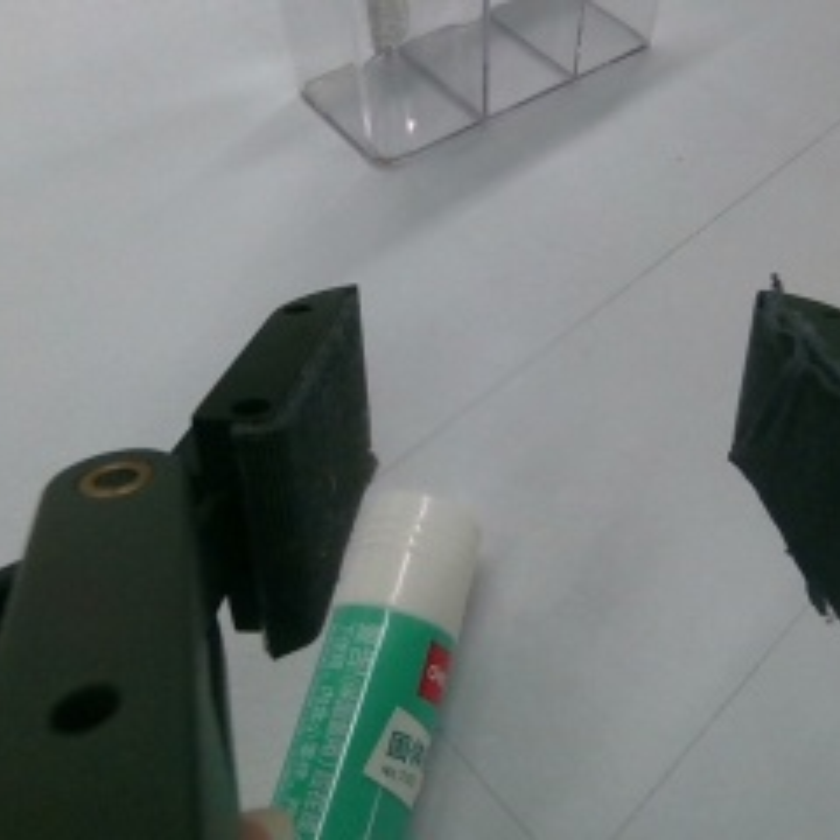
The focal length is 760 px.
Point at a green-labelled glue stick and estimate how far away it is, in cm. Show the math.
Position in the image: (386, 684)
Edge pixels: (321, 655), (445, 690)
Apparent span = sqrt((445 - 321)**2 + (690 - 655)**2) = 129 px
True span ~ 2.4 cm
Distance = focal length * true span / apparent span = 760 * 2.4 / 129 = 14.1 cm
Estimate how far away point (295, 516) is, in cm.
8.1
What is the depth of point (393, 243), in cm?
23.1
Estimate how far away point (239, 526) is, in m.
0.081
